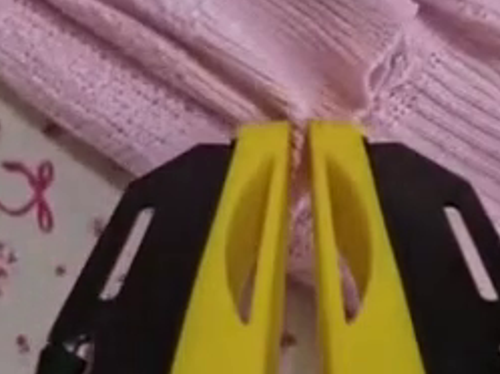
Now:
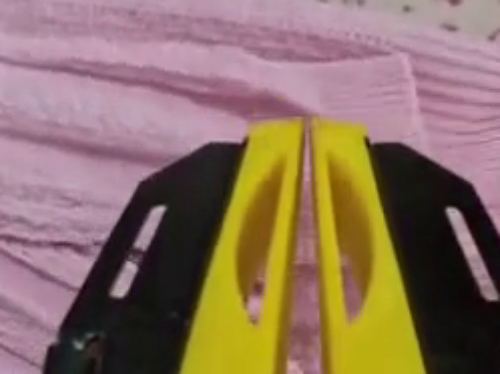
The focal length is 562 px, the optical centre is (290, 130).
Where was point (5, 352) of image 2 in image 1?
out of view
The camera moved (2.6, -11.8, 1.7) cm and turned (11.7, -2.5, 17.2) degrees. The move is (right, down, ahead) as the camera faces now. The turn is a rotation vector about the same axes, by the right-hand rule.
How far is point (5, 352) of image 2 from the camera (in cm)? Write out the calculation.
In image 1: out of view, so can't triangulate
Estimated depth ≈ 20.5 cm
